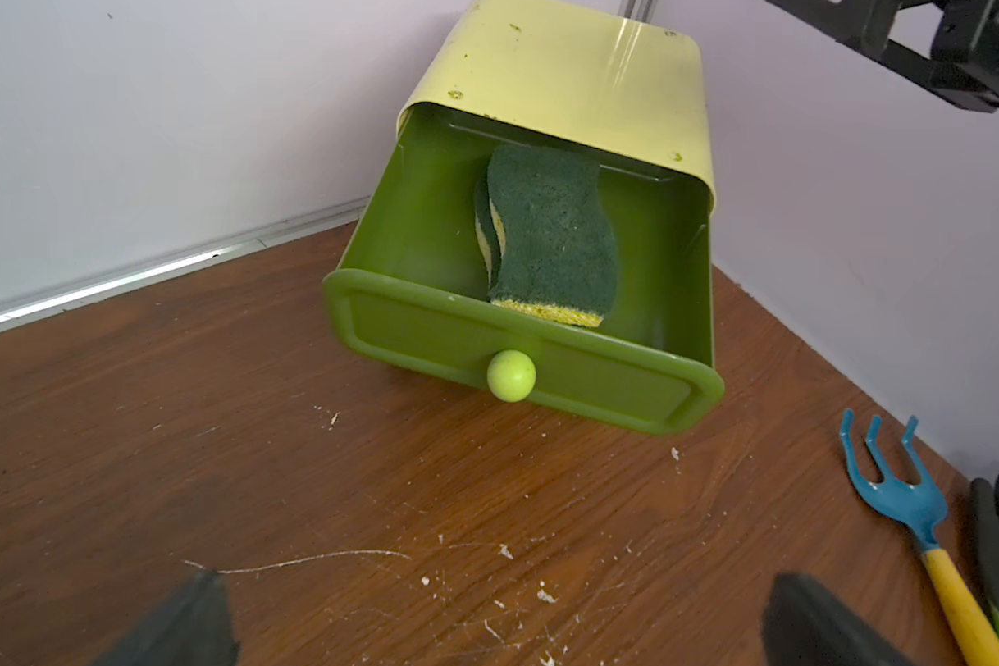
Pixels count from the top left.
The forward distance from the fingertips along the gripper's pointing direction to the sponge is 23.7 centimetres.
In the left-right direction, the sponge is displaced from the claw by 3.3 centimetres to the right.
